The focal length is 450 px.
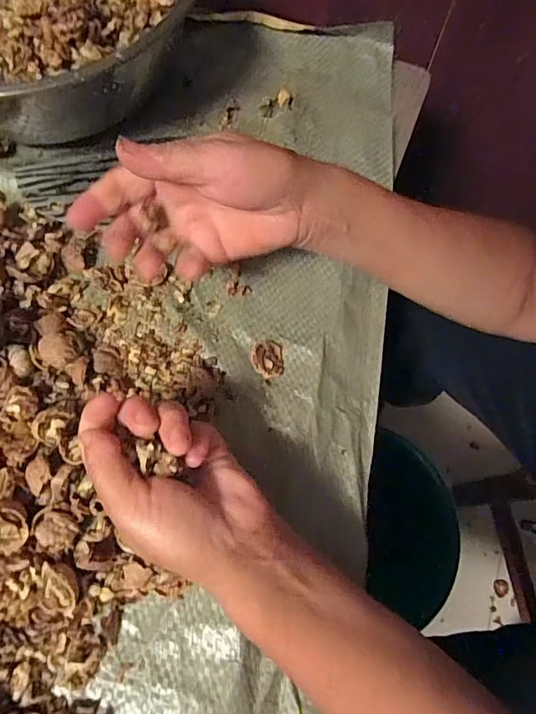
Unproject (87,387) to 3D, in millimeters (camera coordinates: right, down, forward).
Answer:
(-129, 22, 320)

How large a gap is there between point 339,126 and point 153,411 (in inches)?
13.73

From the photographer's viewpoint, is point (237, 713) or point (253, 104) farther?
point (253, 104)

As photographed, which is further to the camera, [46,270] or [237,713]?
[46,270]

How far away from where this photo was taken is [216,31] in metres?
0.457

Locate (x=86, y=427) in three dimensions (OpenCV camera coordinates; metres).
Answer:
(-0.096, 0.037, 0.235)

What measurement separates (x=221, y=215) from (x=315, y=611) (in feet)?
0.766

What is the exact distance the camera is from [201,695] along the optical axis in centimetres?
26.0

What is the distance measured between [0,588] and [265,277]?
28.2 cm

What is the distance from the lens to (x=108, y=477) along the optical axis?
0.721ft

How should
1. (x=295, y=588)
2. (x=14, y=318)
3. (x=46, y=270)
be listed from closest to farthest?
1. (x=295, y=588)
2. (x=14, y=318)
3. (x=46, y=270)

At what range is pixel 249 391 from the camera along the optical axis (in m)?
0.331

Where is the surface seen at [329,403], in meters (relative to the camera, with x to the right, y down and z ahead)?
(0.047, 0.035, 0.337)

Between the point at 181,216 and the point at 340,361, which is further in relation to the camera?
the point at 340,361

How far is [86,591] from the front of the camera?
27.6 cm

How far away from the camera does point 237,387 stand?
0.331 meters

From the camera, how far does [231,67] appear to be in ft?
1.491

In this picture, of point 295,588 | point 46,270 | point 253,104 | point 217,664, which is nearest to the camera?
point 295,588

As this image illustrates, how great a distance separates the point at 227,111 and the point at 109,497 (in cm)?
37.8

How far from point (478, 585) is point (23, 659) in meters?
0.801

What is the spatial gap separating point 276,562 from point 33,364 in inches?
8.63

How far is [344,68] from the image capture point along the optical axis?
1.523 feet

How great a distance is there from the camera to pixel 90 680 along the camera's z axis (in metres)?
0.265
